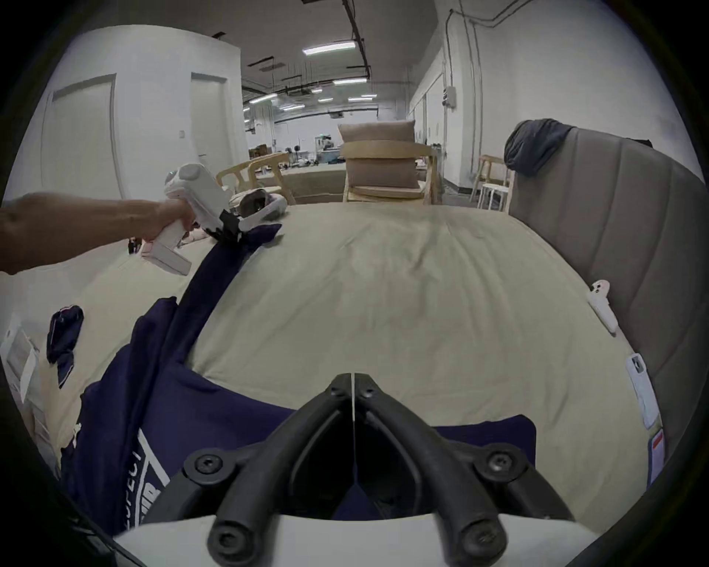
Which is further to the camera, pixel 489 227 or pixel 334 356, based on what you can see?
pixel 489 227

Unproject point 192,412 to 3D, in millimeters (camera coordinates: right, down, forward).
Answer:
(-183, 144, 160)

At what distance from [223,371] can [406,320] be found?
0.24 metres

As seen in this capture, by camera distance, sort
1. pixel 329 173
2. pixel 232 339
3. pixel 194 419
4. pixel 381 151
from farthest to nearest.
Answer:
pixel 329 173
pixel 381 151
pixel 232 339
pixel 194 419

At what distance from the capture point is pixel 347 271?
1.214 ft

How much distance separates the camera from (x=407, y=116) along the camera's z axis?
5.28m

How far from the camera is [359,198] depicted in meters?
1.23

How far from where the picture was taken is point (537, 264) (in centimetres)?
36.6

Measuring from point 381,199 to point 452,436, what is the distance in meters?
1.18

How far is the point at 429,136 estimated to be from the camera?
166.00 inches

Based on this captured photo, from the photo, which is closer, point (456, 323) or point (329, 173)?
point (456, 323)

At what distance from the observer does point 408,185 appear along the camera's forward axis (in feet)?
3.51

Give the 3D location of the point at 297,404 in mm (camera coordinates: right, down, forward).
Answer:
(-57, 121, 184)

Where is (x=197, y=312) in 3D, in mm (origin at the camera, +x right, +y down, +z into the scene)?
(-262, 47, 286)

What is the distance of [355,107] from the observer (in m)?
5.22

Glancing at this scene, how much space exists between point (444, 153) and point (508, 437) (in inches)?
177.82

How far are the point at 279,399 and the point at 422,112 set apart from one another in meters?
6.97

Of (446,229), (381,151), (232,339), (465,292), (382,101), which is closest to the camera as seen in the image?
(232,339)

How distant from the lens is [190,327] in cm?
26.0

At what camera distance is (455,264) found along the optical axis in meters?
0.37

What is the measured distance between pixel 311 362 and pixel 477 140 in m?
3.67

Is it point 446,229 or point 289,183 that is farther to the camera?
point 289,183

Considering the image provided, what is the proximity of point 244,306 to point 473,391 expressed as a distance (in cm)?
33.7
